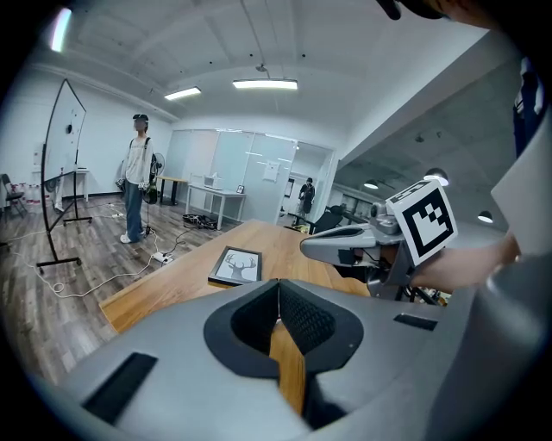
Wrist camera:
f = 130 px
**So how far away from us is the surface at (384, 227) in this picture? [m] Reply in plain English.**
Roughly 0.13 meters.

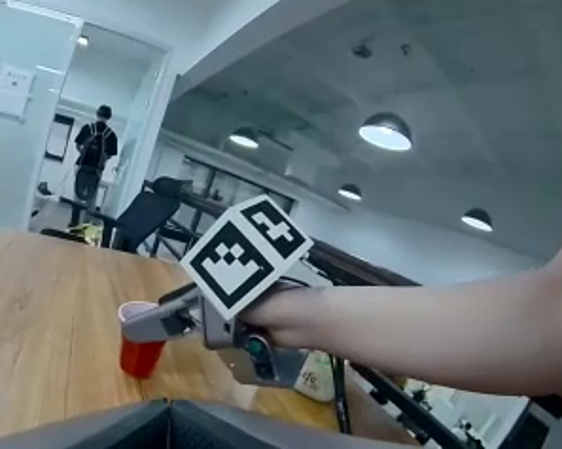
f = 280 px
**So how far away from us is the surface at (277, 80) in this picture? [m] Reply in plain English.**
Roughly 4.40 meters.

